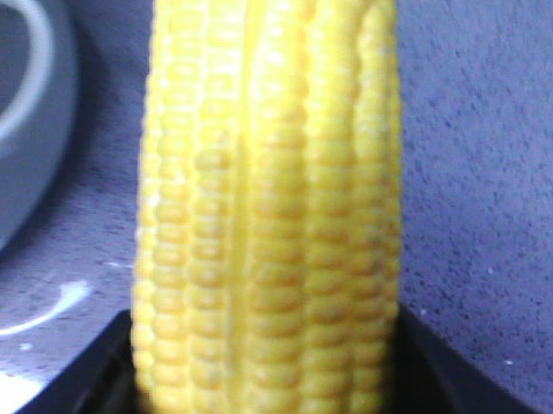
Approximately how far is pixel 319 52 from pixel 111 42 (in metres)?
0.273

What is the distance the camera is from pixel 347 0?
3.63 inches

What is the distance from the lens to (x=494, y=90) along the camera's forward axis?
12.81 inches

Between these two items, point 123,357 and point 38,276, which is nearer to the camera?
point 123,357

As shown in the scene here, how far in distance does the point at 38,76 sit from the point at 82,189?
0.421ft

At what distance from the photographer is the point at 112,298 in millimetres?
296

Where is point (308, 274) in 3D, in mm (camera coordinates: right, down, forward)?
(5, 10, 89)

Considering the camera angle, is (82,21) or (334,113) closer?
(334,113)

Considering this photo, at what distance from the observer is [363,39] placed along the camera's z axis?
0.307 ft

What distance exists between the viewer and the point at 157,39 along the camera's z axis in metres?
0.092

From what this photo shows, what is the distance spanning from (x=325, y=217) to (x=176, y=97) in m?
0.030

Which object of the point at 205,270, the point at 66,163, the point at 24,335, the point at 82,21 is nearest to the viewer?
the point at 205,270

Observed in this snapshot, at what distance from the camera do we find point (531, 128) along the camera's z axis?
12.60 inches

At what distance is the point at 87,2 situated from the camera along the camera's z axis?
338 mm

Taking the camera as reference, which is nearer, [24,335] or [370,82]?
[370,82]

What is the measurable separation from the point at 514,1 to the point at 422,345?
309 mm

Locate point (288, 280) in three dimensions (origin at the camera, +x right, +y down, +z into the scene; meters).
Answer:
(0.002, 0.011, 0.087)

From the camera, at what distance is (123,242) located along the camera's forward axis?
0.303 meters

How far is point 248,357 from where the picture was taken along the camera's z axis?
0.085 m

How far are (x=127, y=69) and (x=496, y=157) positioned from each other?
21.3cm

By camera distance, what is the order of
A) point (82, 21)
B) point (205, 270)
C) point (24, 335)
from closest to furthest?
1. point (205, 270)
2. point (24, 335)
3. point (82, 21)

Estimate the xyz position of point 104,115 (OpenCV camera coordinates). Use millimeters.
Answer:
(-98, -52, 320)
